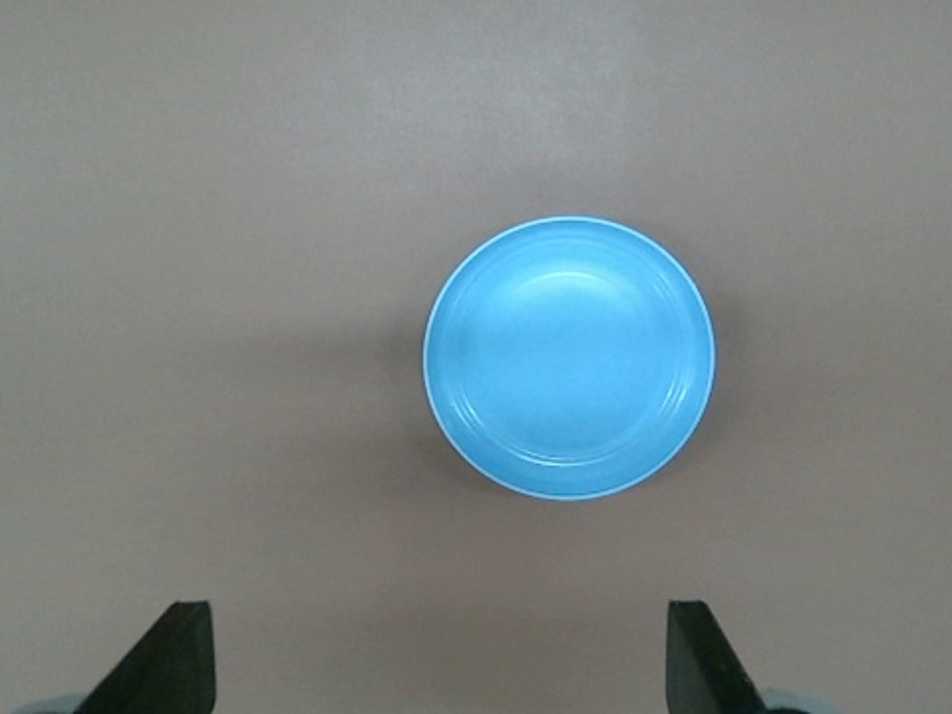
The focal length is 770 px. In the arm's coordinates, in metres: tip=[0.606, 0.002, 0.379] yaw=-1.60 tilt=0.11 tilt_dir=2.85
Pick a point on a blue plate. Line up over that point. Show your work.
Blue plate: at (571, 337)
Going straight down, the gripper lands at: (492, 307)
Gap right in the image ~ 0.055 m
Gap up in the image ~ -0.021 m
Image right, in the arm's axes = (cos(yaw), sin(yaw)) = (cos(-1.60), sin(-1.60)) = (-0.029, -1.000)
Image up, in the arm's axes = (-sin(yaw), cos(yaw)) = (1.000, -0.029)
Move = gap right * image right + gap up * image up = 0.055 * (-0.029, -1.000) + (-0.021) * (1.000, -0.029) = (-0.023, -0.054) m
Goal = tip + move = (0.606, 0.002) + (-0.023, -0.054) = (0.583, -0.052) m
Distance to move = sqrt((-0.023)**2 + (-0.054)**2) = 0.059 m
Lined up to begin with (within 0.02 m)? 0.059 >= 0.02, so no
